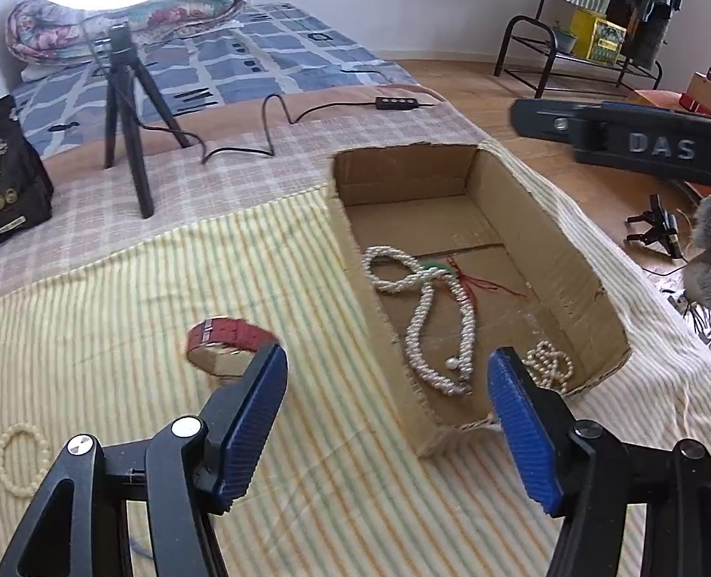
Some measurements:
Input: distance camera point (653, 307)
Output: 32.6 cm.
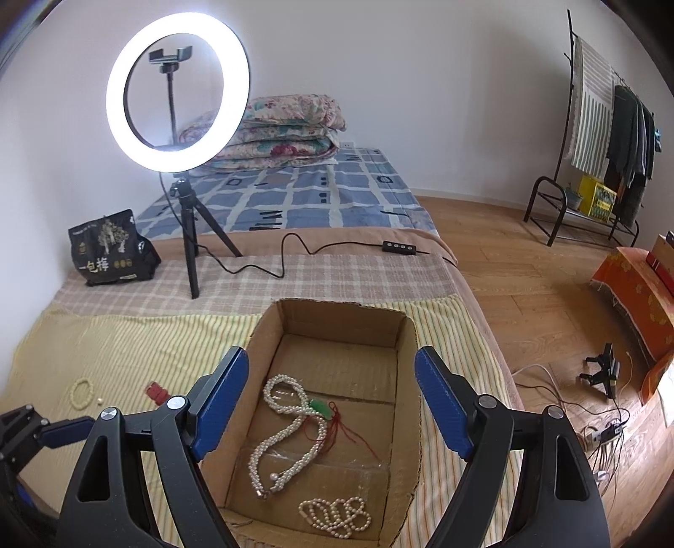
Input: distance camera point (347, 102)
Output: 123.9 cm.
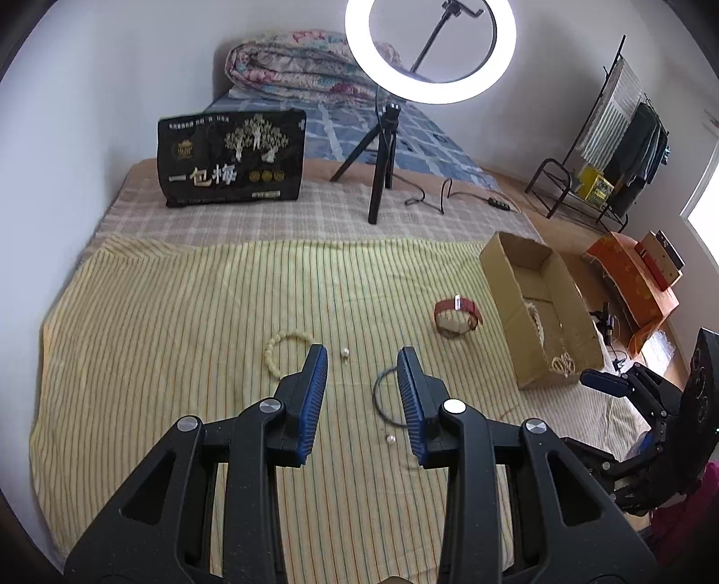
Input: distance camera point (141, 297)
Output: 25.3 cm.
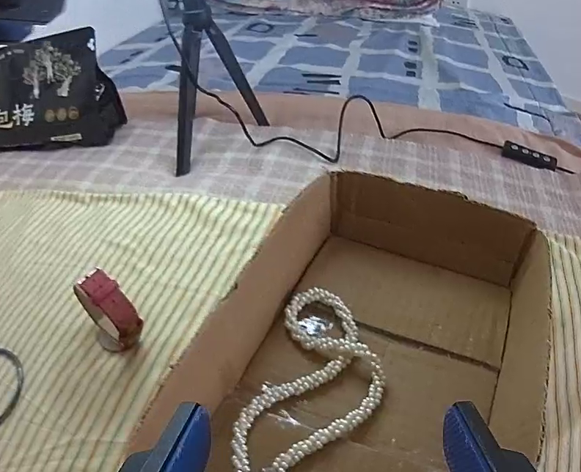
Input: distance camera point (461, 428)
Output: 9.3 cm.
